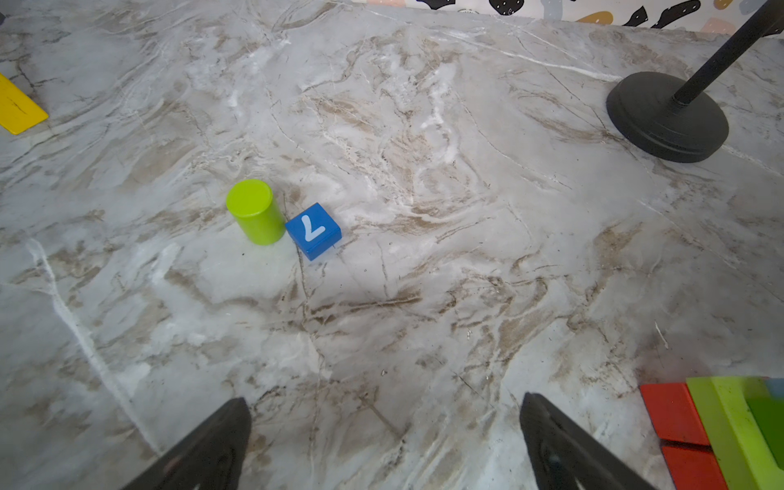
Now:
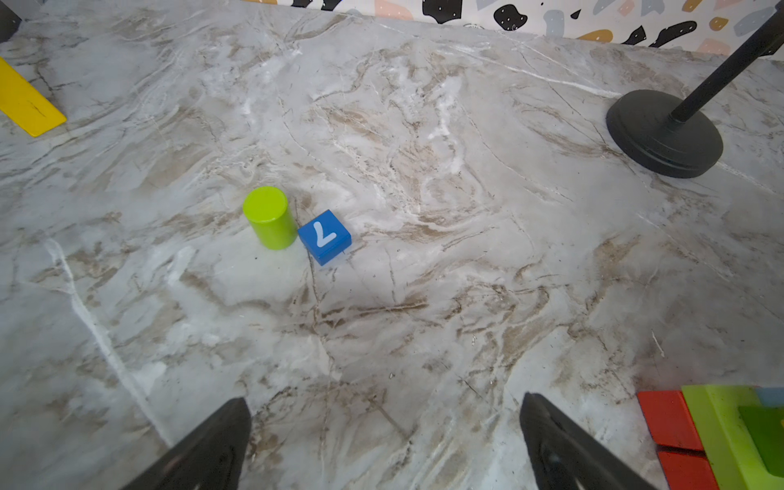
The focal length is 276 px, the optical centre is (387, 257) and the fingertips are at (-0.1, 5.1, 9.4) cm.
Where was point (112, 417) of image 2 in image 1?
[95, 421]
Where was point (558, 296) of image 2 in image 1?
[557, 287]
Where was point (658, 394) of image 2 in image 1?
[662, 386]
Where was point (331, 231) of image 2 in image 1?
[320, 224]
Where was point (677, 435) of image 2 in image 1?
[681, 430]
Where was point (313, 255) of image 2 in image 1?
[302, 249]
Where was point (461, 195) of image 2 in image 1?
[456, 185]
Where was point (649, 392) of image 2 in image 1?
[653, 385]
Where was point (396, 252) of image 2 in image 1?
[388, 245]
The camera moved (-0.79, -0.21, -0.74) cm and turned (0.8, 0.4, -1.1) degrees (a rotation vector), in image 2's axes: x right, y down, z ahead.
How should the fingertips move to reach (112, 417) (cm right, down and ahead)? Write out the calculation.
Match in image 1: (95, 421)
Lens distortion: small
Without the rotation = (95, 421) rotated by (-0.8, -0.4, 1.1) degrees = (85, 422)
Disparity in x = 85 - 112 = -27 px
Pixels from centre = 85 - 387 = -302 px
Depth = (focal length · move right - pixels from centre · move ahead) / disparity = (276 · (-0.79) - (-302) · (-0.74)) / (-27) = (-218.04 - 223.48) / (-27) = -441.52 / (-27) = 16.4 cm
Right of the camera ≈ -16.4 cm
Down from the camera ≈ 8.9 cm
Offset = (right, down, depth) - fingertips = (-16.4, 8.9, 16.4) - (-0.1, 5.1, 9.4) = (-16.3, 3.8, 7.0) cm
Would the fingertips close on that exact spot? no
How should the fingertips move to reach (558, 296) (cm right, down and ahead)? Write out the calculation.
Match in image 1: (557, 287)
Lens distortion: small
Without the rotation = (557, 287) rotated by (-0.8, -0.4, 1.1) degrees = (554, 294)
Disparity in x = 554 - 558 = -4 px, too small to triangulate
Depth ≈ 22.1 cm
Right of the camera ≈ 13.7 cm
Down from the camera ≈ 2.9 cm
Offset = (right, down, depth) - fingertips = (13.7, 2.9, 22.1) - (-0.1, 5.1, 9.4) = (13.8, -2.2, 12.7) cm
Would the fingertips close on that exact spot? no
